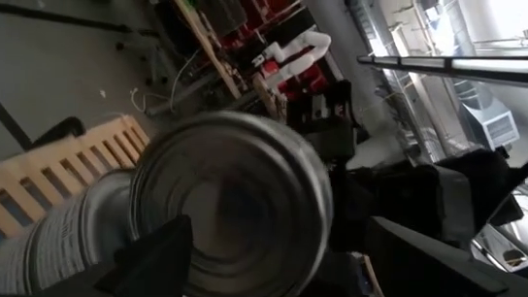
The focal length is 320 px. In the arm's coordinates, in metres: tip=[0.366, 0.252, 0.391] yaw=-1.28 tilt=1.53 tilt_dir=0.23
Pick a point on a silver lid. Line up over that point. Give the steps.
Silver lid: pixel (232, 171)
Going straight down, the gripper lands at: (284, 232)
Error right in the image ~ -0.025 m
Error up in the image ~ 0.012 m
Image right, in the arm's axes = (cos(yaw), sin(yaw)) = (cos(-1.28), sin(-1.28)) = (0.287, -0.958)
Image up, in the arm's axes = (-sin(yaw), cos(yaw)) = (0.958, 0.287)
Move = error right * image right + error up * image up = -0.025 * (0.287, -0.958) + 0.012 * (0.958, 0.287) = (0.004, 0.027) m
New position = tip + move = (0.366, 0.252) + (0.004, 0.027) = (0.370, 0.279) m
Distance to move = sqrt(0.004**2 + 0.027**2) = 0.027 m
Lined up before moving (within 0.02 m)? 0.027 >= 0.02, so no
